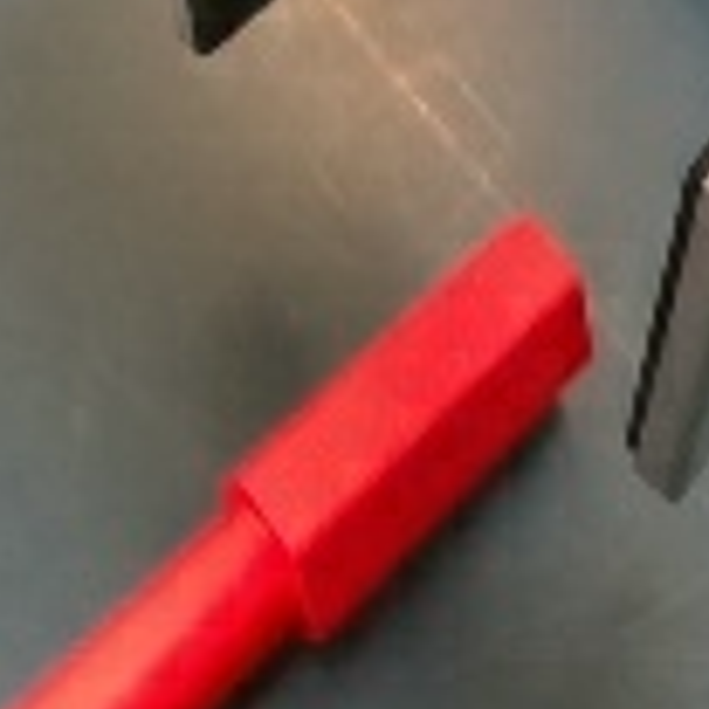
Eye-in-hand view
How distant is the spot at pixel (154, 209) from the spot at pixel (547, 409)?
1. 2.8 cm
2. 7.2 cm
3. 4.4 cm
4. 11.6 cm
Answer: 2. 7.2 cm
How distant is the spot at pixel (251, 127) from the spot at pixel (561, 223)?
1. 5.7 cm
2. 2.8 cm
Answer: 1. 5.7 cm
How distant is the spot at pixel (485, 203) from the spot at pixel (416, 271)? (Unit: centimetres)
Answer: 1.7 cm
Depth reading at the spot at pixel (547, 409)?
1. 54.7 cm
2. 30.7 cm
3. 9.7 cm
4. 17.2 cm
Answer: 4. 17.2 cm
Who's farther from the camera here, the spot at pixel (388, 609) or the spot at pixel (485, 203)?
1. the spot at pixel (388, 609)
2. the spot at pixel (485, 203)
Answer: 2. the spot at pixel (485, 203)
Tell me the distance from the camera to the spot at pixel (154, 209).
1. 8.9 cm
2. 18.8 cm
Answer: 2. 18.8 cm
